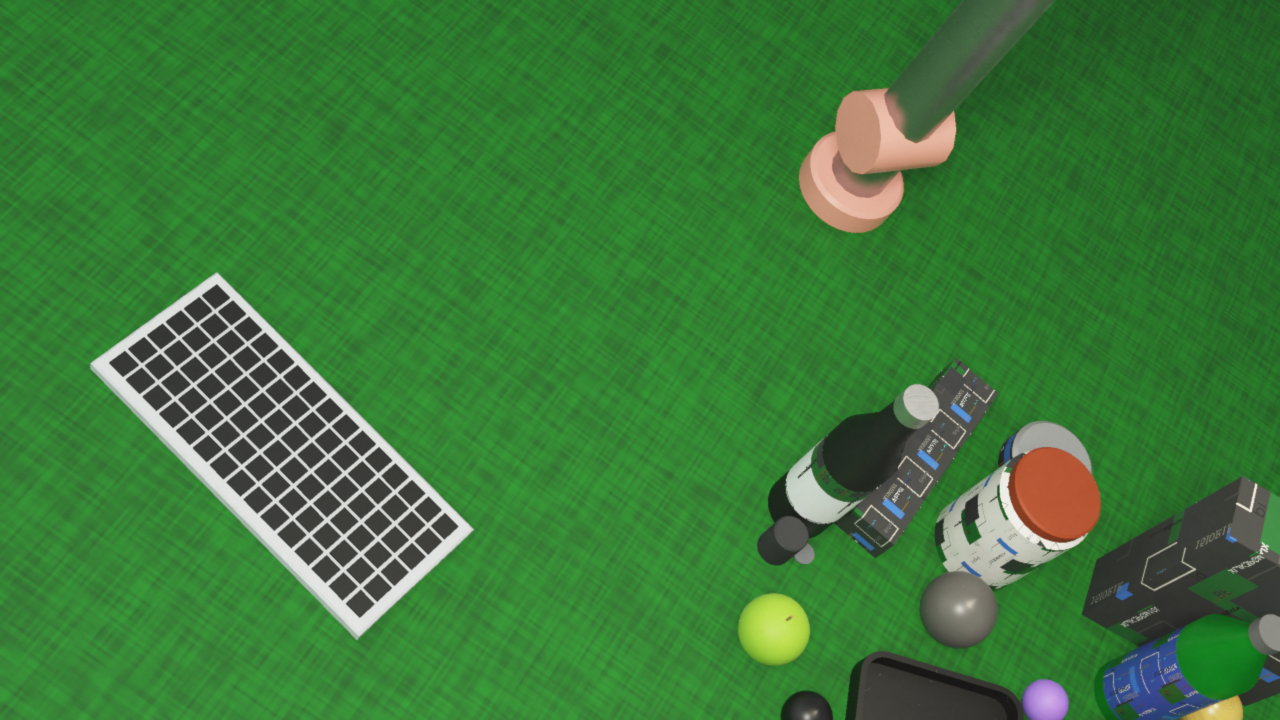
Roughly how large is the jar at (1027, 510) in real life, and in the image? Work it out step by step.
Physical size ≈ 15.7 cm
Opposite edges: (942, 562), (1090, 473)
Size in the image = √((1090 - 942)² + (562 - 473)²) = 173 px
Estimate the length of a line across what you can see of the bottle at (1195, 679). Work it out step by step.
Physical size ≈ 6.7 cm
Opposite edges: (1176, 630), (1206, 707)
Size in the image = √((1206 - 1176)² + (707 - 630)²) = 83 px
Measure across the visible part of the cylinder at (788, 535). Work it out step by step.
Physical size ≈ 4.7 cm
Opposite edges: (762, 558), (803, 523)
Size in the image = √((803 - 762)² + (558 - 523)²) = 54 px
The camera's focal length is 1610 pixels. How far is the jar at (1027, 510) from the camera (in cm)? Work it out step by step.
Depth = focal length · physical size / size in the image = 1610 · 15.7 / 173 = 146.1 cm
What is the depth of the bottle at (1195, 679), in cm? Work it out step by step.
Depth = focal length · physical size / size in the image = 1610 · 6.7 / 83 = 130.0 cm
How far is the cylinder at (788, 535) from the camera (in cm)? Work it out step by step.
Depth = focal length · physical size / size in the image = 1610 · 4.7 / 54 = 140.1 cm
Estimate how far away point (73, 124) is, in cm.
136.0
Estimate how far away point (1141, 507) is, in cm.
155.5
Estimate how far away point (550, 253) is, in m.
1.460
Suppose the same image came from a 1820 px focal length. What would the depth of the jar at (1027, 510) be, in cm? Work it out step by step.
Depth = focal length · physical size / size in the image = 1820 · 15.7 / 173 = 165.2 cm
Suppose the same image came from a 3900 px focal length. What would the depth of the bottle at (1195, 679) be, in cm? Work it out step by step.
Depth = focal length · physical size / size in the image = 3900 · 6.7 / 83 = 314.8 cm
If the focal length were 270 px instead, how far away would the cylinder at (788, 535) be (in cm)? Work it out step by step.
Depth = focal length · physical size / size in the image = 270 · 4.7 / 54 = 23.5 cm
